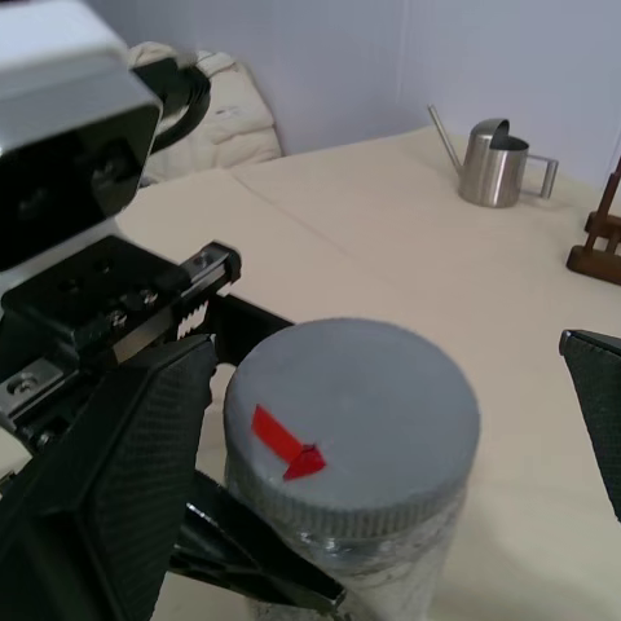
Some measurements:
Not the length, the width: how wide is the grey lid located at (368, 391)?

I'd say 5.2 cm.

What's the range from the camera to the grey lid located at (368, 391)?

Looks like 10.9 cm.

